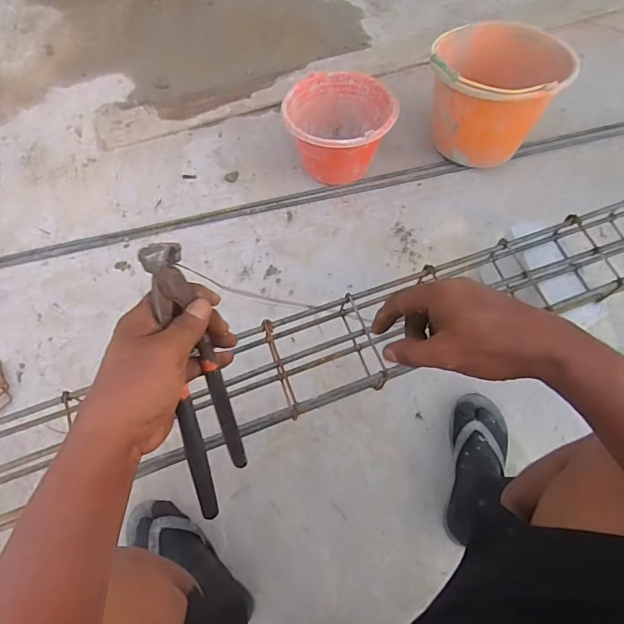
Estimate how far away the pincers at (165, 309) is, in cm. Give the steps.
Edge pixels: (147, 245), (218, 513)
True size ≈ 22.1 cm
Size in pixels = √((218 − 147)² + (513 − 245)²) = 277 px
Focal length ≈ 450 px
Distance = focal length × true size ÷ size in pixels = 450 × 22.1 ÷ 277 = 35.9 cm
